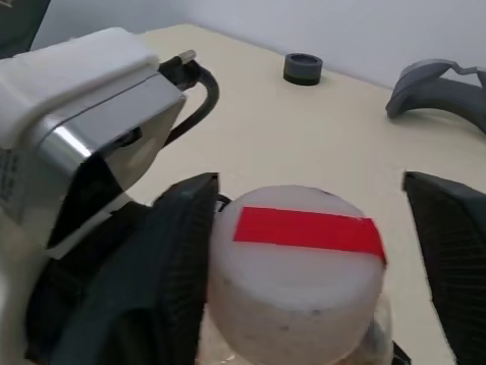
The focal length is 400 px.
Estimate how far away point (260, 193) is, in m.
0.106
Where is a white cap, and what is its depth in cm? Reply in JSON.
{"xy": [292, 309], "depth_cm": 8.0}
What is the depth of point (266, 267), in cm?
8.6
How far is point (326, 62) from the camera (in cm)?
73.9
